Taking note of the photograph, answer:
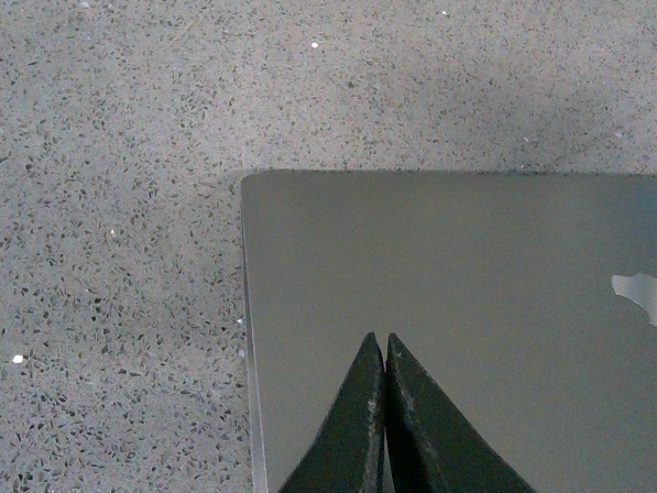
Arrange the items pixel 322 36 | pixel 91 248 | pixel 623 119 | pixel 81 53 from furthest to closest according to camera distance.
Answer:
pixel 623 119
pixel 322 36
pixel 81 53
pixel 91 248

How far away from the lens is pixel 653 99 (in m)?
0.31

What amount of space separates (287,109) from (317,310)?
0.11 meters

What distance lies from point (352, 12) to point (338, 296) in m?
0.18

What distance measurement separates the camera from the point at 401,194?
0.23 metres

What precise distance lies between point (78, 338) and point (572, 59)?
341mm

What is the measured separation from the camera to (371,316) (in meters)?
0.20

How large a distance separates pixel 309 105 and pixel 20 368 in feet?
0.59

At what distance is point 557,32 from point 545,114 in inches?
2.92

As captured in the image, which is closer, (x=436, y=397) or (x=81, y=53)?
(x=436, y=397)

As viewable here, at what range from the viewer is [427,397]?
0.08 m

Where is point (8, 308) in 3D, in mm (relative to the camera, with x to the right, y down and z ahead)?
(-129, 25, 177)

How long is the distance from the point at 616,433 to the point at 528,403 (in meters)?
0.05

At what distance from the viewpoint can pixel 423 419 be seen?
71 mm

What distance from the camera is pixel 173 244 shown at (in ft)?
0.65

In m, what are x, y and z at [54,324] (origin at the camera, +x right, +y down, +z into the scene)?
(-0.112, 0.032, 0.179)

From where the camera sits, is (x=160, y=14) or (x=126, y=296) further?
(x=160, y=14)

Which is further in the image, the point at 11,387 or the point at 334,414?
the point at 11,387

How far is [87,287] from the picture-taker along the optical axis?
186mm

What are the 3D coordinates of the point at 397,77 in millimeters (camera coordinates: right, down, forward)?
(41, -100, 260)

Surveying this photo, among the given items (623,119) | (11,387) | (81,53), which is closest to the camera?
(11,387)

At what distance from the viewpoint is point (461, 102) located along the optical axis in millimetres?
266

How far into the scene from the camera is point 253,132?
22.7 centimetres
